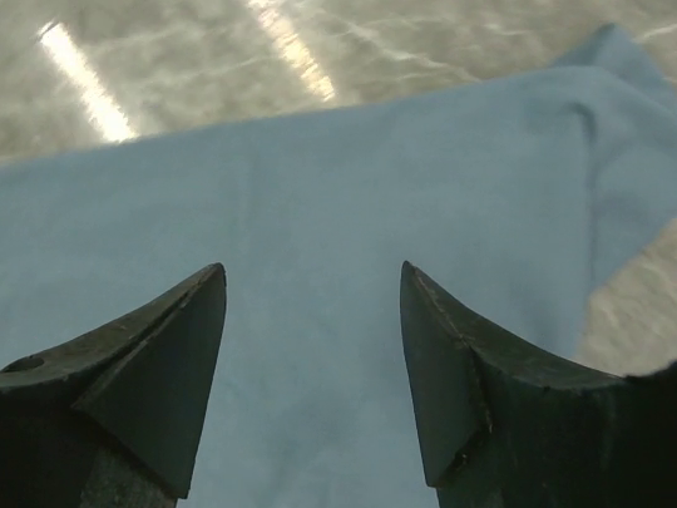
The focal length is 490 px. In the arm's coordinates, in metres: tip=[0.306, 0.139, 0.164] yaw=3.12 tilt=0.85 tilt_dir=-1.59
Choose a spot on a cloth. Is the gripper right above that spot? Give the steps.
Cloth: pixel (517, 187)
Where the gripper would land: (326, 239)
Error right in the picture ~ 0.117 m
Error up in the picture ~ 0.032 m
Picture right, in the arm's axes = (cos(yaw), sin(yaw)) = (cos(3.12), sin(3.12)) = (-1.000, 0.022)
Picture up, in the arm's axes = (-sin(yaw), cos(yaw)) = (-0.022, -1.000)
Move = error right * picture right + error up * picture up = 0.117 * (-1.000, 0.022) + 0.032 * (-0.022, -1.000) = (-0.118, -0.029) m
Target = tip + move = (0.306, 0.139) + (-0.118, -0.029) = (0.188, 0.110) m
Distance to move = sqrt((-0.118)**2 + (-0.029)**2) = 0.122 m
Lined up (within 0.02 m)? 0.122 >= 0.02, so no
